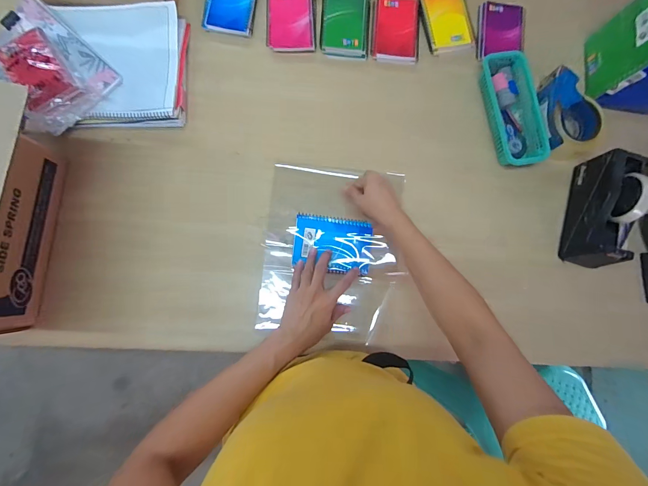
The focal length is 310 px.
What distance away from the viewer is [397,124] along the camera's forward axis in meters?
0.73

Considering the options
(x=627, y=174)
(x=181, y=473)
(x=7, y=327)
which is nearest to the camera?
(x=181, y=473)

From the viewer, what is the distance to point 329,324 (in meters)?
0.49

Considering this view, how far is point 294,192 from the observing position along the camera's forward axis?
61.9 centimetres

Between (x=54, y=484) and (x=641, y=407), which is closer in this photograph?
(x=641, y=407)

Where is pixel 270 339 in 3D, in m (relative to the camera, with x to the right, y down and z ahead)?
(-0.076, 0.138, 0.447)

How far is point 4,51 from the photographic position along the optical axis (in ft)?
1.87

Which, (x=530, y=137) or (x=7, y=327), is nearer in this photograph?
(x=7, y=327)

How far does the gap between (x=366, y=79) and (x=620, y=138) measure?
60.9 centimetres

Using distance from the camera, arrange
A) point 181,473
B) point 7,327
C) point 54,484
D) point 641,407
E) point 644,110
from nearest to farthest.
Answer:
point 181,473 → point 7,327 → point 644,110 → point 641,407 → point 54,484

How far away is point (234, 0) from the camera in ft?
2.08

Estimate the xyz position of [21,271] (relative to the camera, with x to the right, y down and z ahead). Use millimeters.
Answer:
(-490, 46, 515)

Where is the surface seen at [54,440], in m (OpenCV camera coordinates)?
(-1.369, 1.009, 1.600)

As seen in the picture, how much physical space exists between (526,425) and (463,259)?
51.2 centimetres

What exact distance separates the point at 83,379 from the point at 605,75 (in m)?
2.31

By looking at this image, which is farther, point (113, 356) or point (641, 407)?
point (113, 356)

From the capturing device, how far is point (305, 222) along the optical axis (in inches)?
21.43

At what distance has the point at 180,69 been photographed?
613mm

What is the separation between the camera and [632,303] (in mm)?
670

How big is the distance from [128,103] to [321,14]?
1.387ft

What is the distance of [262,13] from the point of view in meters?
0.66

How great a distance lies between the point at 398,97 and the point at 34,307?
81.5 centimetres

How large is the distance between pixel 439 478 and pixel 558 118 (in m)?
0.69
